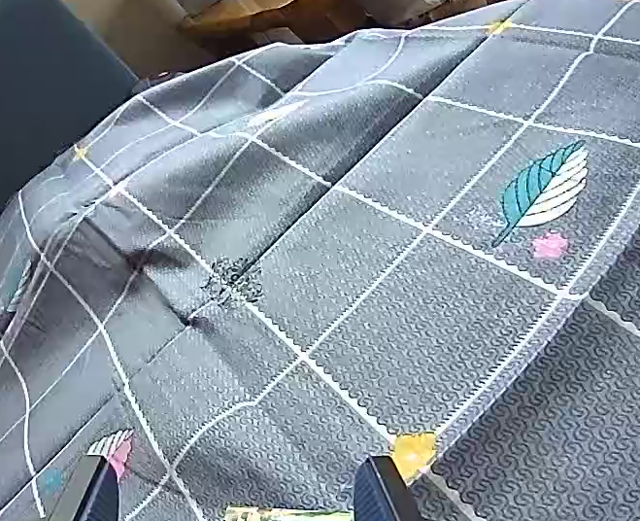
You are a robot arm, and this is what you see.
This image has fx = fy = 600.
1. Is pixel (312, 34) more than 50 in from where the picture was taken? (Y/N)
N.
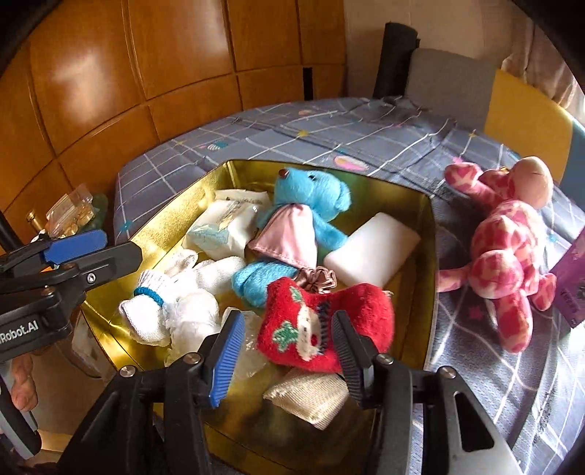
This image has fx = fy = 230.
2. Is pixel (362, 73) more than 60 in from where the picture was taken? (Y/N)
N.
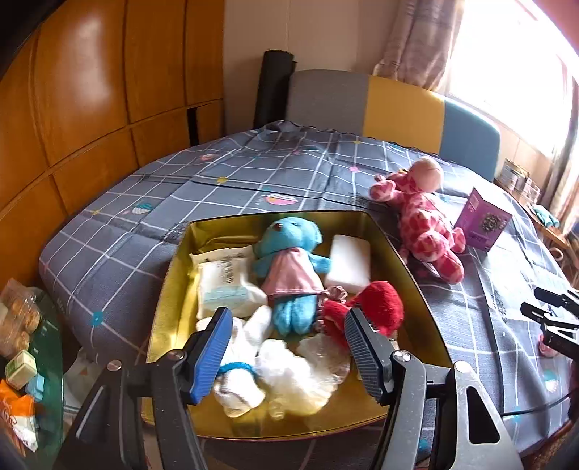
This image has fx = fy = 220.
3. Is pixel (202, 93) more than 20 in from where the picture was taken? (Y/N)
Y.
